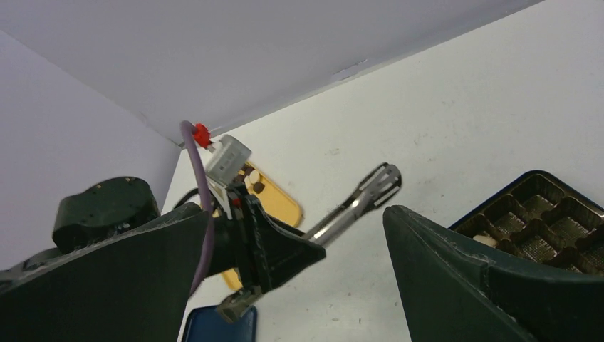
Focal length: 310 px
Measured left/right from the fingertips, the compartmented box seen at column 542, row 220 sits 12.0in to the right.
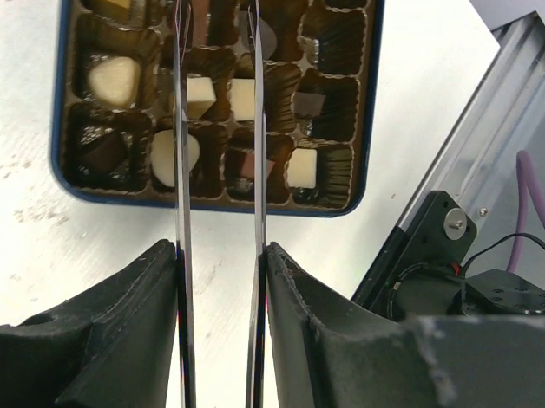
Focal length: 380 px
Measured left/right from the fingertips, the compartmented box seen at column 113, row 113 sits 2.4in to the left.
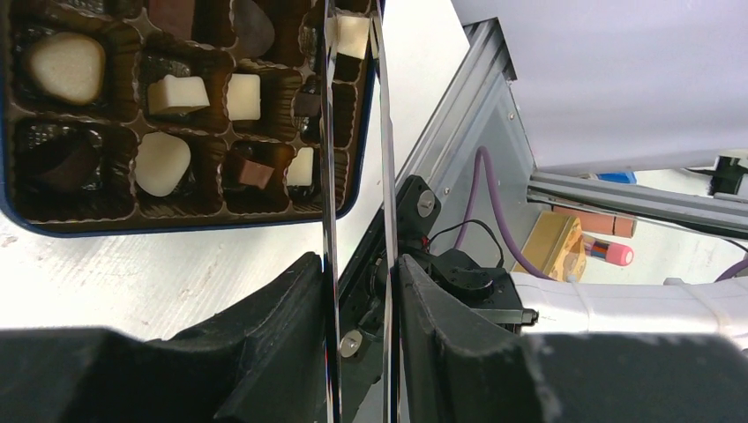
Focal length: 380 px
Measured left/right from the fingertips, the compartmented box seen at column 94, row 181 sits 5.4in to the left.
